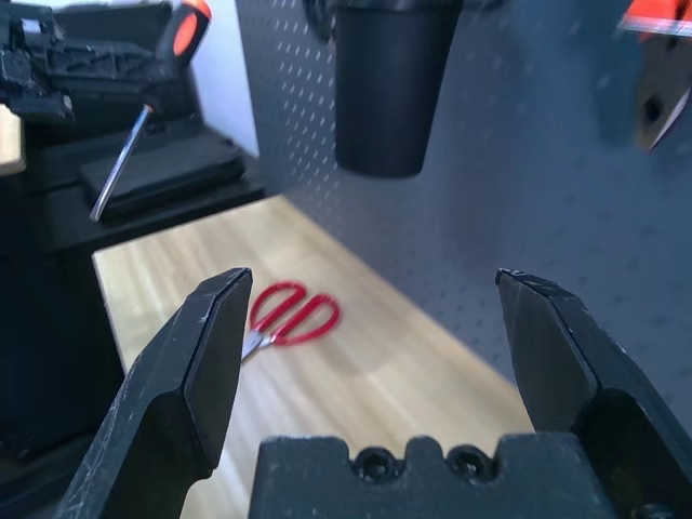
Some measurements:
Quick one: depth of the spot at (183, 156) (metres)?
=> 1.030 m
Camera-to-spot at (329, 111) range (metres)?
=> 0.493 m
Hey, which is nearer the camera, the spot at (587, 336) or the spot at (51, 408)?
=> the spot at (587, 336)
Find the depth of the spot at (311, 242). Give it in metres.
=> 0.591 m
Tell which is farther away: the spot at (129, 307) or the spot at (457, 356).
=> the spot at (129, 307)
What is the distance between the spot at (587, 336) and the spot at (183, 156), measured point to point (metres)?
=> 1.069 m
